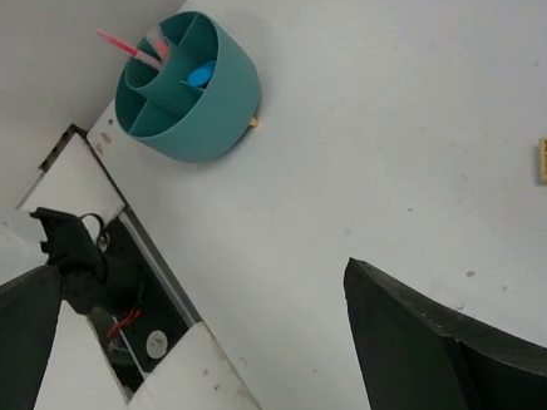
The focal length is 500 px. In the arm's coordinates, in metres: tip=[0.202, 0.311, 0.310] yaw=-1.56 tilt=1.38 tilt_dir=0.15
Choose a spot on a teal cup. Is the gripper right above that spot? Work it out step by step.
Teal cup: at (190, 124)
Spot straight below the gripper: (451, 377)
Offset right in the picture ≈ -0.168 m
Offset up in the picture ≈ 0.240 m
Picture right, in the arm's axes = (cos(yaw), sin(yaw)) = (cos(-1.56), sin(-1.56)) = (0.011, -1.000)
Picture up, in the arm's axes = (-sin(yaw), cos(yaw)) = (1.000, 0.011)
Move = offset right · picture right + offset up · picture up = -0.168 · (0.011, -1.000) + 0.240 · (1.000, 0.011) = (0.238, 0.171) m
New position = tip + move = (0.202, 0.311) + (0.238, 0.171) = (0.440, 0.482) m
Distance to move = √(0.238² + 0.171²) = 0.293 m
Lined up (within 0.02 m)? 0.293 ≥ 0.02, so no
